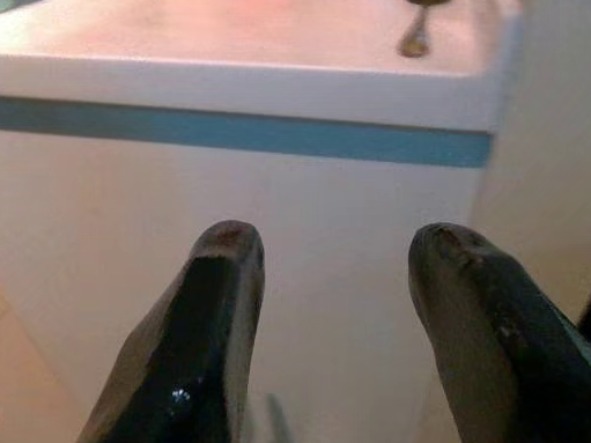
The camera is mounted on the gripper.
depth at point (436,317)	4 inches
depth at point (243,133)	13 inches
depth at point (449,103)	10 inches
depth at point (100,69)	12 inches
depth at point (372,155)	12 inches
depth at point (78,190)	17 inches
